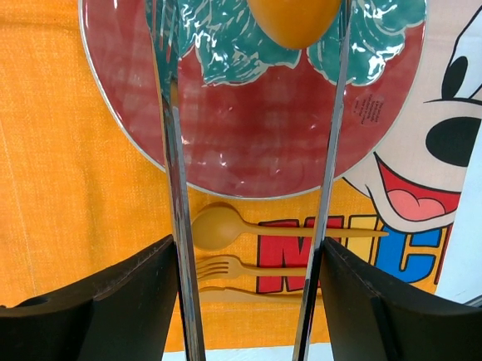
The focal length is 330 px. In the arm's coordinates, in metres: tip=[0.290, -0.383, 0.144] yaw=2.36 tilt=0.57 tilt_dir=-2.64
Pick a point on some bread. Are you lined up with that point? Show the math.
Bread: at (295, 15)
Spot straight below the gripper: (232, 186)
Gap right in the picture ≈ 0.034 m
Gap up in the picture ≈ 0.104 m
Picture right, in the arm's axes = (cos(yaw), sin(yaw)) = (cos(2.36), sin(2.36)) = (-0.710, 0.704)
Picture up, in the arm's axes = (-sin(yaw), cos(yaw)) = (-0.704, -0.710)
Move = gap right × picture right + gap up × picture up = 0.034 × (-0.710, 0.704) + 0.104 × (-0.704, -0.710) = (-0.097, -0.050) m
Goal = tip + move = (0.290, -0.383) + (-0.097, -0.050) = (0.193, -0.433) m
Distance to move = √((-0.097)² + (-0.050)²) = 0.109 m
Lined up (within 0.02 m)? 0.109 ≥ 0.02, so no
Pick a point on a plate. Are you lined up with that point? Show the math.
Plate: at (250, 141)
Spot straight below the gripper: (232, 186)
Gap right in the picture ≈ 0.015 m
Gap up in the picture ≈ 0.030 m
Picture right, in the arm's axes = (cos(yaw), sin(yaw)) = (cos(2.36), sin(2.36)) = (-0.710, 0.704)
Picture up, in the arm's axes = (-sin(yaw), cos(yaw)) = (-0.704, -0.710)
Move = gap right × picture right + gap up × picture up = 0.015 × (-0.710, 0.704) + 0.030 × (-0.704, -0.710) = (-0.032, -0.011) m
Goal = tip + move = (0.290, -0.383) + (-0.032, -0.011) = (0.258, -0.394) m
Distance to move = √((-0.032)² + (-0.011)²) = 0.034 m
Lined up (within 0.02 m)? 0.034 ≥ 0.02, so no
